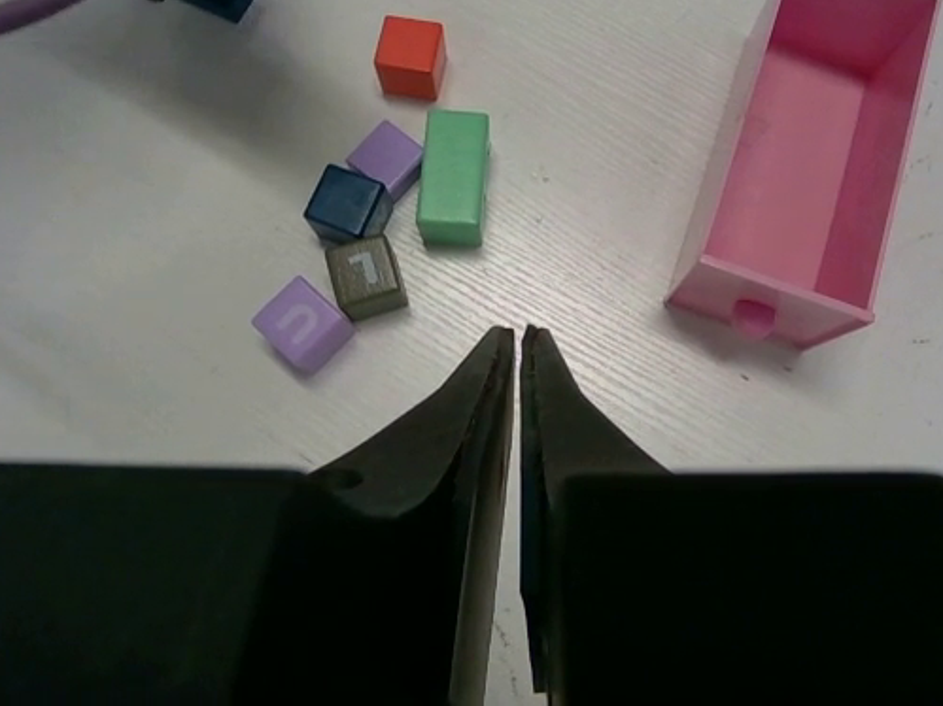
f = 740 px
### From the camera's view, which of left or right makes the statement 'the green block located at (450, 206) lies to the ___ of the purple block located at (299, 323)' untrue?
left

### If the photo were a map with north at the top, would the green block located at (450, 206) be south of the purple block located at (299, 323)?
no

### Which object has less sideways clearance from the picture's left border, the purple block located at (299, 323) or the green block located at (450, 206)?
the purple block

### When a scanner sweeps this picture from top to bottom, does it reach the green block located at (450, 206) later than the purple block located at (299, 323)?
no

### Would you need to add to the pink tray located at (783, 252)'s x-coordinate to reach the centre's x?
no

